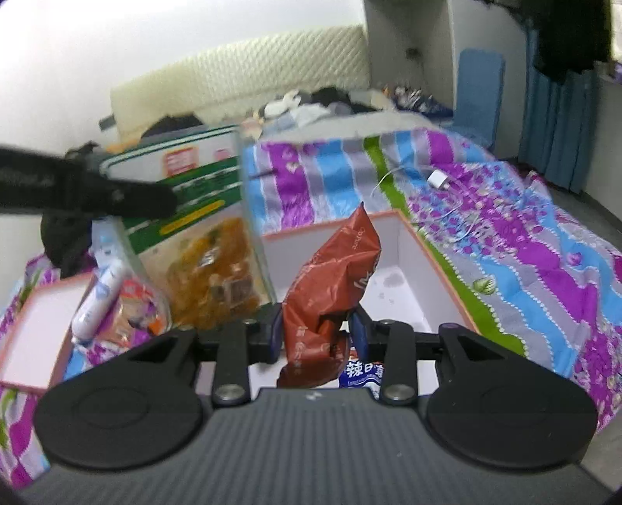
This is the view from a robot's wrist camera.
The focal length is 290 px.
Checking: how far is the spot at pixel (523,281) from the spot at pixel (305,135)?
A: 0.506m
B: 0.877m
B: 0.877m
What depth does the camera see the spot at pixel (152,318) at?
A: 0.716m
B: 0.419m
B: 0.419m
Check whether the distance from the camera to the spot at pixel (523,281) exceeds 0.7m.
A: Yes
B: No
B: No
Estimate how far from the lens the spot at pixel (493,213) is.
A: 0.587m
B: 0.369m
C: 0.146m
D: 0.232m
A: 0.587m
Give me the range from the camera to the spot at pixel (305,135).
A: 1.034m
B: 1.669m
A: 1.034m
Estimate the distance between the camera and the spot at pixel (540,115).
A: 2.388m
B: 1.537m
B: 1.537m
Estimate the distance between the camera and the spot at pixel (404,38).
A: 1.122m
B: 1.649m
C: 0.763m
B: 1.649m
From this vantage point, how far off is the spot at pixel (467,14)?
A: 0.455m
B: 1.186m
C: 0.735m
D: 1.913m
B: 1.186m
